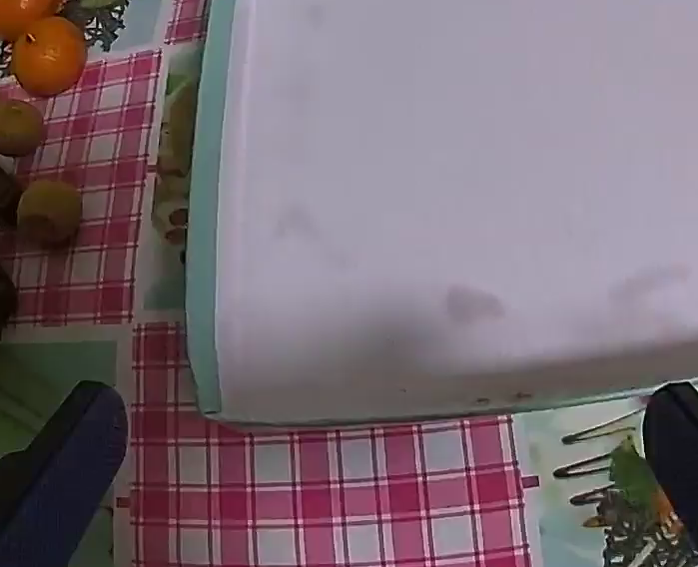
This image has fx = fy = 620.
Order pixel [539, 213] and pixel [539, 519] by distance to the camera: which is closest?
[A] pixel [539, 519] [B] pixel [539, 213]
[A]
depth from camera for pixel [483, 417]
[A] 3 inches [B] 7 inches
[B]
What's the spatial distance between pixel [642, 159] and pixel [483, 417]?
[A] 8 inches [B] 4 inches
[B]
Give me the depth of pixel [90, 242].
[A] 14 inches [B] 9 inches
[B]
How far into the scene is pixel [642, 159], counting from the camera?
[A] 11 inches [B] 8 inches
[B]
How far from the camera would you say pixel [641, 81] is?
[A] 6 inches [B] 8 inches [C] 17 inches [D] 12 inches
[B]
Where along the depth axis is pixel [147, 109], counting from the camera?
[A] 9 inches [B] 4 inches [C] 1 inch [D] 2 inches
[A]
